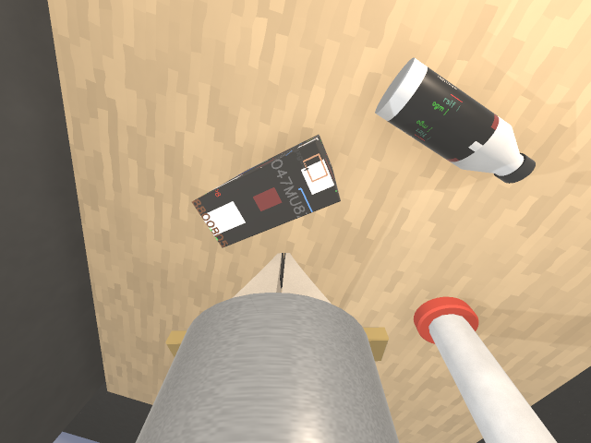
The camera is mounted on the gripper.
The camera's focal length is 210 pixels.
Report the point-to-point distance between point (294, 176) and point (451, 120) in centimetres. 17
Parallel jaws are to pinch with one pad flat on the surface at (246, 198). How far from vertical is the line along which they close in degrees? 0
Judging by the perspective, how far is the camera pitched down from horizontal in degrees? 65
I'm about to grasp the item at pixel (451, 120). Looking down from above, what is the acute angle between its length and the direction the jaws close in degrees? 31
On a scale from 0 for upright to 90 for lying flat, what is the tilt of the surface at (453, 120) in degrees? 86
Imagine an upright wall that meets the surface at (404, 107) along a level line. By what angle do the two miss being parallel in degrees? 58
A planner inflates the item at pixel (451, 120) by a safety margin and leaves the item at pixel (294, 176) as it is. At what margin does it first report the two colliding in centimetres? 6
